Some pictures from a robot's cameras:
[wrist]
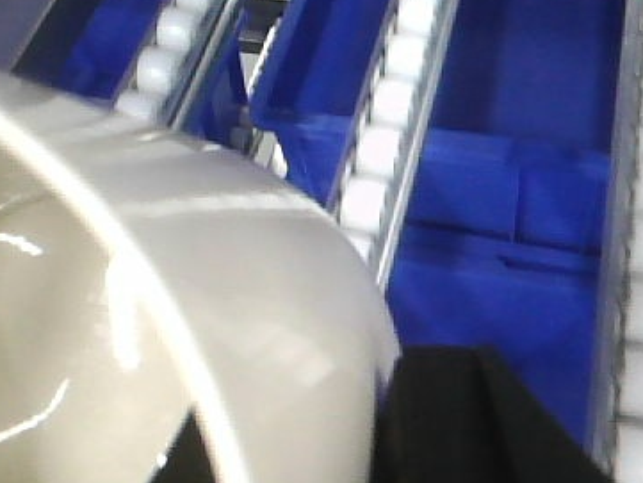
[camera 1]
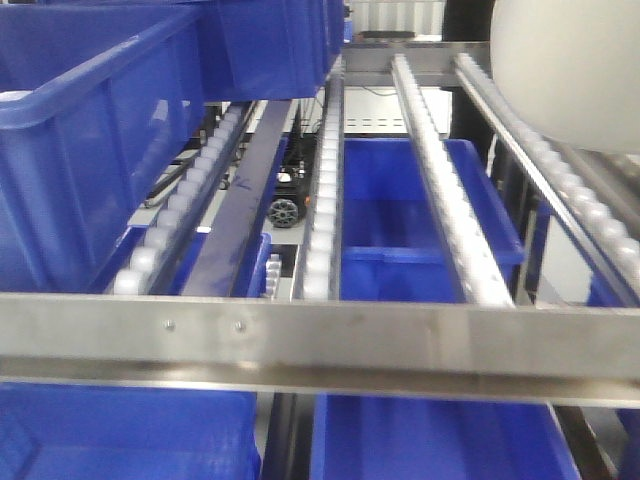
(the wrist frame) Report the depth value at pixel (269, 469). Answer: Around 3.1 inches.
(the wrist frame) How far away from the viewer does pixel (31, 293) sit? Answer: About 6.5 inches from the camera.
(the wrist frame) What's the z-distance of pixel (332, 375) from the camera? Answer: 3.8 inches or so.
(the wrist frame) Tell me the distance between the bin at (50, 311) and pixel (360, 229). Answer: About 12.1 inches, straight-line.
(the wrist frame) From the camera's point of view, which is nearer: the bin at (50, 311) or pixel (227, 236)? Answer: Pixel (227, 236) is closer.
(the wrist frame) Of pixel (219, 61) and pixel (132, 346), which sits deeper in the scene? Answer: It would be pixel (219, 61).
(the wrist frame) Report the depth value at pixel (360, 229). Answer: Around 18.3 inches.
